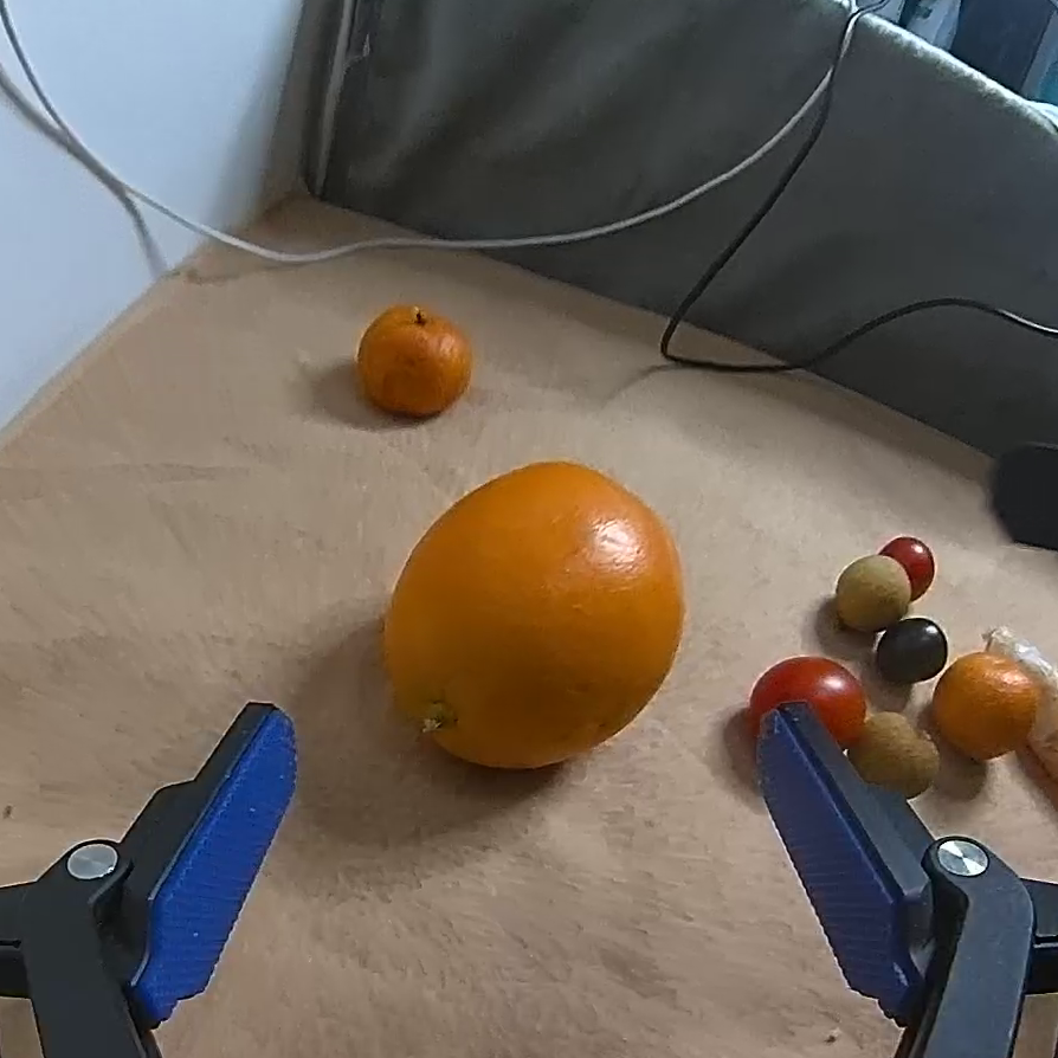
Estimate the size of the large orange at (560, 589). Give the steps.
Real span ≈ 6.7 cm
Opposite edges: (435, 739), (636, 498)
Span in the image = √((636 - 435)² + (739 - 498)²) = 314 px
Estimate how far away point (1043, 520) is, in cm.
8.7
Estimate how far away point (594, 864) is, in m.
0.150
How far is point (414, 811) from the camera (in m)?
0.150
